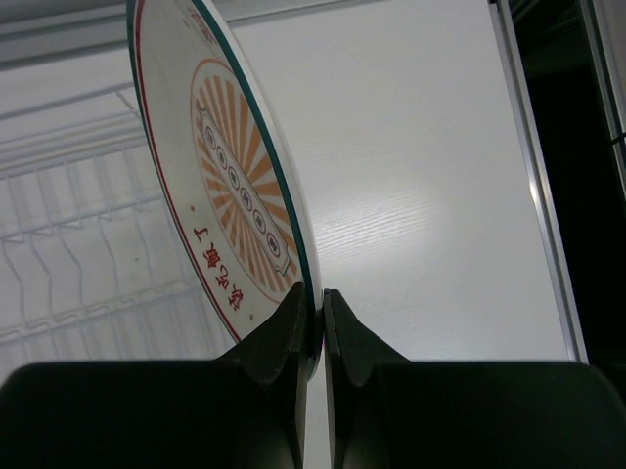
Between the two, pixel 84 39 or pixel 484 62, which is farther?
pixel 484 62

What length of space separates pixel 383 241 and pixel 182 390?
433mm

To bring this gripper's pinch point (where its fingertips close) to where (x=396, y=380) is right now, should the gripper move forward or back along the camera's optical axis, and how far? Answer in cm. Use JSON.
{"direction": "back", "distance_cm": 11.0}

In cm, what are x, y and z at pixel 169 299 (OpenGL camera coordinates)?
(-16.9, -6.8, -43.0)

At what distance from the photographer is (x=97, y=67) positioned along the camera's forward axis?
16.74 inches

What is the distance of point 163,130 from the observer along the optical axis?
22.4cm

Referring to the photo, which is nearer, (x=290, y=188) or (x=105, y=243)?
(x=290, y=188)

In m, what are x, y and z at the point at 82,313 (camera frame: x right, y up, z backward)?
(-0.262, -0.082, -0.420)

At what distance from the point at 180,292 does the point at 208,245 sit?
21.9 centimetres

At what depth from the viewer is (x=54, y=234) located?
1.368ft

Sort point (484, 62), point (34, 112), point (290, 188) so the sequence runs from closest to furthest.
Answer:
point (290, 188)
point (34, 112)
point (484, 62)

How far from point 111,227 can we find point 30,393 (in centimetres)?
44.3

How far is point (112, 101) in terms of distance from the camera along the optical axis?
0.425m

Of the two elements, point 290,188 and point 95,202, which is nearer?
point 290,188

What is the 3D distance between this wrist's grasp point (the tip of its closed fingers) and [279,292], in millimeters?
40

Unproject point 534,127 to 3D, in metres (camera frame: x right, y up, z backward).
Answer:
(0.270, 0.141, -0.480)

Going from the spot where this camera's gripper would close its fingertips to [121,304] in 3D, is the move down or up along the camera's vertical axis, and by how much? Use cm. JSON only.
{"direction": "down", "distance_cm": 5.1}

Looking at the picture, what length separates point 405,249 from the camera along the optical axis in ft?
1.508

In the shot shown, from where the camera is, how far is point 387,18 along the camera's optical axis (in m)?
0.460

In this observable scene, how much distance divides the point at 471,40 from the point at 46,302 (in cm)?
58.2

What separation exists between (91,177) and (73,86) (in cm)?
10.3

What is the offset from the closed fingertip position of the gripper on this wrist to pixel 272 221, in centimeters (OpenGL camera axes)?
(-1.8, 2.9, -1.9)

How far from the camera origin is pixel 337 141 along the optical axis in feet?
1.482

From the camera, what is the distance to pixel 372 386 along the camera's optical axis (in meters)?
0.044

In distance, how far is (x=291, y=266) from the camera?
0.540ft

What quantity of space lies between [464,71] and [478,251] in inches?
8.72

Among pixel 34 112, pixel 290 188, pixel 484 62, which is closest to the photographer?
pixel 290 188
